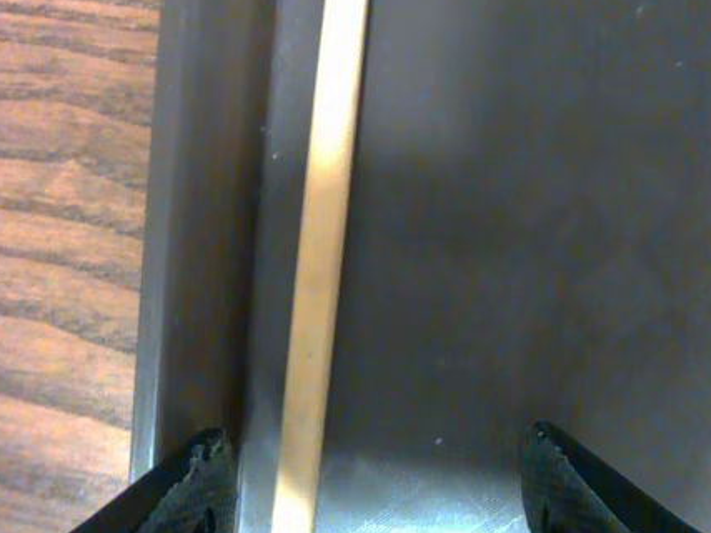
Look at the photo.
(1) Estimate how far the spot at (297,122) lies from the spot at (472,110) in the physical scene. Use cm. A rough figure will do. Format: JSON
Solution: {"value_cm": 3}
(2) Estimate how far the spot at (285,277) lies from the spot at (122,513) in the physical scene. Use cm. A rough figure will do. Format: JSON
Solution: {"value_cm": 5}
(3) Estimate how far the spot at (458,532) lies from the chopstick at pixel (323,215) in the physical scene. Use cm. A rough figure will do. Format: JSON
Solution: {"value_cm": 6}
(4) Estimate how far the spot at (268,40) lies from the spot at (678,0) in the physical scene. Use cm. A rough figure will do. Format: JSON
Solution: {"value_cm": 7}
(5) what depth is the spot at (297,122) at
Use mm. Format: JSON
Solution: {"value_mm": 98}
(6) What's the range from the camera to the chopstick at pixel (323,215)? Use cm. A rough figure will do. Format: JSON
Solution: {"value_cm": 10}
